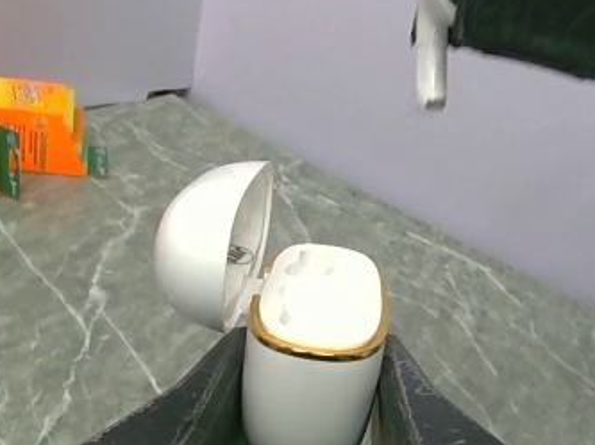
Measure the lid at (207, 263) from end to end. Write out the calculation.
Physical size ≈ 3.0 cm
Endpoints: (199, 323), (221, 167)
Size in pixels = √((221 − 199)² + (323 − 167)²) = 158 px
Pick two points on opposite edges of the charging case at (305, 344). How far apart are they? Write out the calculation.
Physical size ≈ 5.7 cm
Endpoints: (211, 172), (359, 443)
Size in pixels = √((359 − 211)² + (443 − 172)²) = 309 px
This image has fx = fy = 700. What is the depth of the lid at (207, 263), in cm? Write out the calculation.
Depth = focal length × physical size ÷ size in pixels = 700 × 3.0 ÷ 158 = 13.3 cm
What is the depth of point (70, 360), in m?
0.500
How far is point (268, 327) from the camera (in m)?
0.107
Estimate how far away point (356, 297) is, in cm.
11.9
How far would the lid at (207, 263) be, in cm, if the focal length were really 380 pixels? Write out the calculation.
Depth = focal length × physical size ÷ size in pixels = 380 × 3.0 ÷ 158 = 7.2 cm
